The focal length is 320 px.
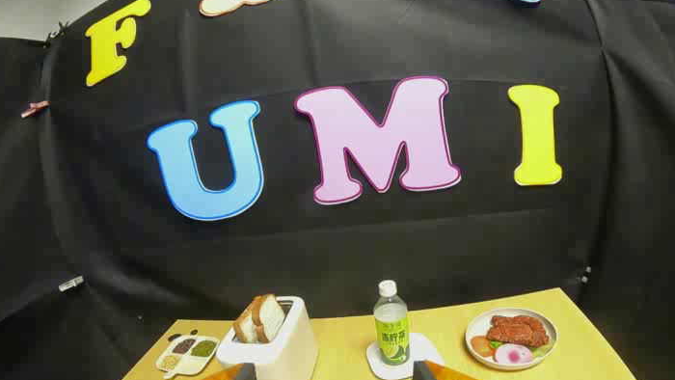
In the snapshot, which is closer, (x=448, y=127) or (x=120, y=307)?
(x=448, y=127)

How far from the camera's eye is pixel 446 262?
76.2cm

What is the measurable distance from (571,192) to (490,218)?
273 mm

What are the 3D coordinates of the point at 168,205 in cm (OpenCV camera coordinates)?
(-47.7, 3.3, 80.6)

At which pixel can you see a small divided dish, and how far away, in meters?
(187, 353), 0.645 meters

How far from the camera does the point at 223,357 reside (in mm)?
425

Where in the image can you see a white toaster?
(281, 358)

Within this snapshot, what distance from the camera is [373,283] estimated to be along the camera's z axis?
2.587ft

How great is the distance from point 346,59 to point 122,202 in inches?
31.01

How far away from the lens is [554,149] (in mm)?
689

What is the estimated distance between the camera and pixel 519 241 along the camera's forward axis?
73.6 cm

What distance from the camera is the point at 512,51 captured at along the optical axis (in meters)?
0.660

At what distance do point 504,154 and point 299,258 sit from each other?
60.7 centimetres

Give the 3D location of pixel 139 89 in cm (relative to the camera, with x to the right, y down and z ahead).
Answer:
(-57.2, -37.4, 76.1)

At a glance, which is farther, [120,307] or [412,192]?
[120,307]

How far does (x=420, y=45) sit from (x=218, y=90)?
1.682ft

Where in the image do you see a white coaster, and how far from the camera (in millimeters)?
(386,370), 507 millimeters

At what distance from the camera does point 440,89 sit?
69.3 cm

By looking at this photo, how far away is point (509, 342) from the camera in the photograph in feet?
1.561

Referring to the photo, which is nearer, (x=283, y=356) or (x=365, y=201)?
(x=283, y=356)

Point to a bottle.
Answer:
[391,324]
